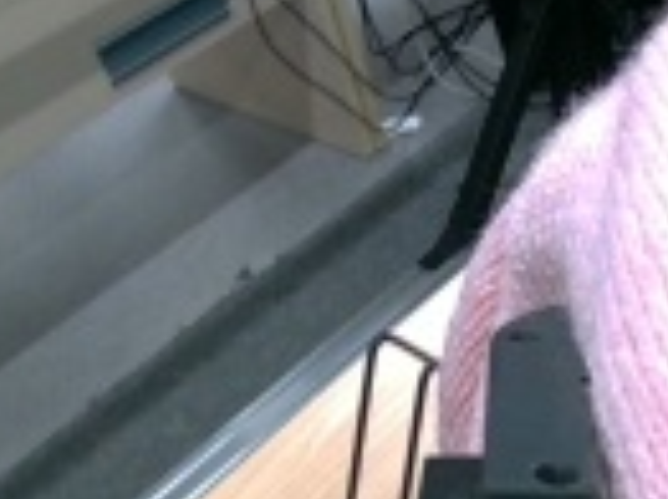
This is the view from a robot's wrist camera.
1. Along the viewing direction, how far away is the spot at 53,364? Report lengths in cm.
About 169.9 cm
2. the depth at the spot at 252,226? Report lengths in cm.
About 184.8 cm
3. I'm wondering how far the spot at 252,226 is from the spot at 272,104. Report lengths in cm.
About 29.6 cm
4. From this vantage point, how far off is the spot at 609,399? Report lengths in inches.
About 3.4 in
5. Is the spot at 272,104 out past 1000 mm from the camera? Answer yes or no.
Yes
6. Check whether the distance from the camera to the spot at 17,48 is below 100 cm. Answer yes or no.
No
